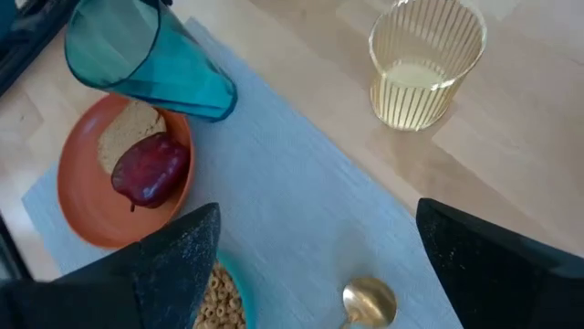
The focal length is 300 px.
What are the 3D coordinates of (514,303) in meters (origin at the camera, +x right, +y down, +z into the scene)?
(0.051, 0.032, 0.066)

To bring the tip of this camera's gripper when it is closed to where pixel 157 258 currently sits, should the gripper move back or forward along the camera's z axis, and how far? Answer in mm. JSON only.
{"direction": "back", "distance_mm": 46}

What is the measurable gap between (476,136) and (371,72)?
12.4cm

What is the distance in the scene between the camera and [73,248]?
39.5 cm

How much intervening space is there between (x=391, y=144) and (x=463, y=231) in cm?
23.3

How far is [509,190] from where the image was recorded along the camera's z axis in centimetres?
26.8

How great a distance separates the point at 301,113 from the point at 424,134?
13.2 cm

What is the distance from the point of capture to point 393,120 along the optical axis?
0.950ft

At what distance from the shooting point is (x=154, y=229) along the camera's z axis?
0.339 metres

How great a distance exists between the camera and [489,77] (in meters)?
0.291

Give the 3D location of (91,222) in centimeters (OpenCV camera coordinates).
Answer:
(-24.4, 7.3, 35.9)

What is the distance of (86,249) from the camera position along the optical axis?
15.21 inches

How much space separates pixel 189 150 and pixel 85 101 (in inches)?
9.64

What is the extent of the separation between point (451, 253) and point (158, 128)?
0.347 meters

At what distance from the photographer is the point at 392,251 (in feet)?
0.926

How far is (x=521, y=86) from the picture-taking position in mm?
282

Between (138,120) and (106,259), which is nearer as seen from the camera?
(106,259)

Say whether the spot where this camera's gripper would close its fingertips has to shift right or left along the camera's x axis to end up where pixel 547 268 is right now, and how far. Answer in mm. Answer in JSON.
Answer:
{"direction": "right", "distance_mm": 42}

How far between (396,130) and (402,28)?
0.098 m

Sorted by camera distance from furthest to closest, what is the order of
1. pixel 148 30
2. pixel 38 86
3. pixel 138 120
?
pixel 38 86 → pixel 138 120 → pixel 148 30

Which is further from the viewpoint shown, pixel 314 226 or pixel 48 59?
pixel 48 59

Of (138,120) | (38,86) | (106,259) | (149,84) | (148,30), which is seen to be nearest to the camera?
(106,259)

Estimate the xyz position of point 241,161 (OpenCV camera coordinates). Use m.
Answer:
(-0.057, -0.002, 0.343)

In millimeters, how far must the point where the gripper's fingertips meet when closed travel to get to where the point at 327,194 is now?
203

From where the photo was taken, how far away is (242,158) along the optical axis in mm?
344

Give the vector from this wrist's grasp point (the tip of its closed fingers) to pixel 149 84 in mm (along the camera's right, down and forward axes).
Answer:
(-123, -81, 124)

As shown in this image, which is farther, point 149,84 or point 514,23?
point 514,23
